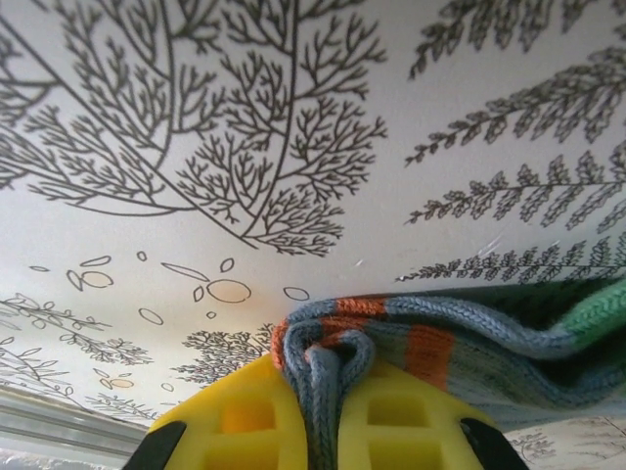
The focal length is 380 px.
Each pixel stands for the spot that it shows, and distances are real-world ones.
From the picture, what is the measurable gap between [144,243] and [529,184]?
0.06 metres

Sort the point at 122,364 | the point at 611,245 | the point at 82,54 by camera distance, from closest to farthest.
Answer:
the point at 82,54, the point at 611,245, the point at 122,364

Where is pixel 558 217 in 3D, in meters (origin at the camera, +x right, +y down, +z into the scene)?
(0.040, -0.003, 0.062)

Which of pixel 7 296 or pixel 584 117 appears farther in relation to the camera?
pixel 7 296

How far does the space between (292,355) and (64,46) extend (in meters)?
0.06

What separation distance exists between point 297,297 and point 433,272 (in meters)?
0.03

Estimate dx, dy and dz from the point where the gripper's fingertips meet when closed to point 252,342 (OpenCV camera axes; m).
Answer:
(-0.018, -0.007, 0.005)

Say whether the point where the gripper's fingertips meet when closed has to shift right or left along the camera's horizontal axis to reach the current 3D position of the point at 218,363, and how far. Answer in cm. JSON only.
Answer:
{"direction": "left", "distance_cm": 3.0}

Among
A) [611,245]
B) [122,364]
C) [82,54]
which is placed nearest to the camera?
[82,54]

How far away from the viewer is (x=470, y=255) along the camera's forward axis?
0.07m

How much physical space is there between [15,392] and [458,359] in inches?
5.62

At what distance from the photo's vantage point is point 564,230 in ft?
0.21

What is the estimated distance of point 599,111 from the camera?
0.05m

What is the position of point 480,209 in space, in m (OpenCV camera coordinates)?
(0.026, -0.004, 0.060)

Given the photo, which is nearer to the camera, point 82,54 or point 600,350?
point 82,54

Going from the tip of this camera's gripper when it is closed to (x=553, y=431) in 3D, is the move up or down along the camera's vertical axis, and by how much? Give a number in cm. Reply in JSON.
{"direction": "down", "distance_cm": 6.3}

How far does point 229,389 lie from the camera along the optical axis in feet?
0.24

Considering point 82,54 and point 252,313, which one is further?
point 252,313

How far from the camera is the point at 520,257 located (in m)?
0.07

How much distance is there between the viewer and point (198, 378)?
0.390 feet

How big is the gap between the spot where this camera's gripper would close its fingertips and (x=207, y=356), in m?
0.03

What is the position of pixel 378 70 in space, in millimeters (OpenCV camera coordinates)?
(7, -18, 42)

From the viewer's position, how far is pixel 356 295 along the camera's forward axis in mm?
80

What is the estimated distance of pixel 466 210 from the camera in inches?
2.37

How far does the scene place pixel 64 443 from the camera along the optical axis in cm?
18.8

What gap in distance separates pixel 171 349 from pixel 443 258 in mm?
74

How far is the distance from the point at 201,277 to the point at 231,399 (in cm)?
2.4
